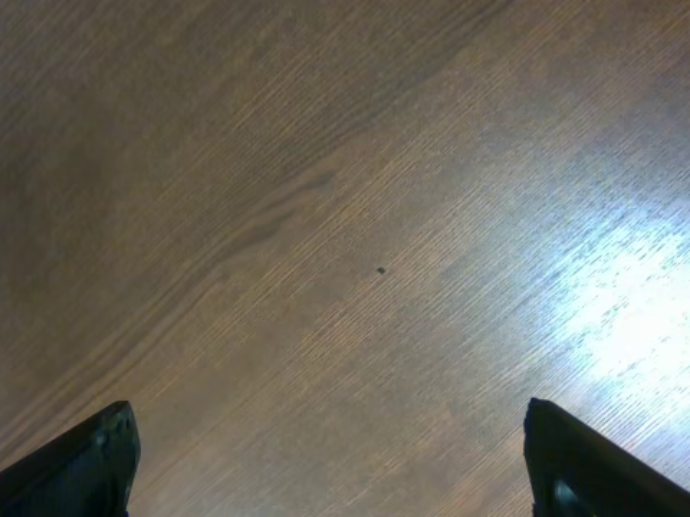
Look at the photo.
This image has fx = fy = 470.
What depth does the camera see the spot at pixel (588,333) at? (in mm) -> 326 millimeters
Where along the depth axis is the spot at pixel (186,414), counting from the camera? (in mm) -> 325 millimeters
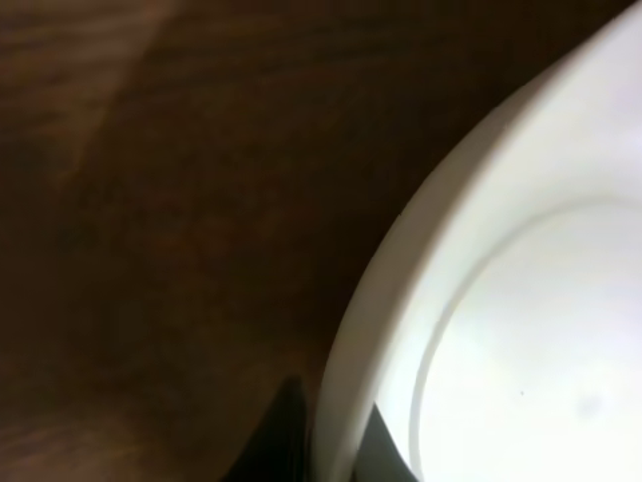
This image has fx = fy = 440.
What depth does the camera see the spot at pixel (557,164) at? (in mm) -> 108 millimeters
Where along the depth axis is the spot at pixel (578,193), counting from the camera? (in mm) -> 114 millimeters
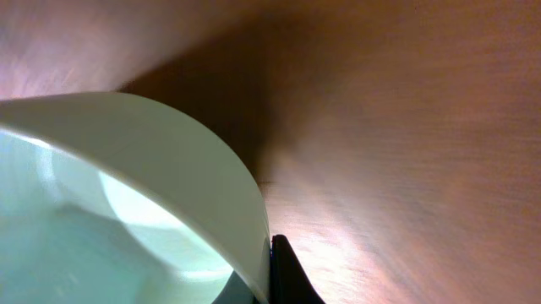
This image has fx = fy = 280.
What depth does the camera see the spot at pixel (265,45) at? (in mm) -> 94 millimeters
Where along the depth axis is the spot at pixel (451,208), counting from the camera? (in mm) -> 115 millimeters
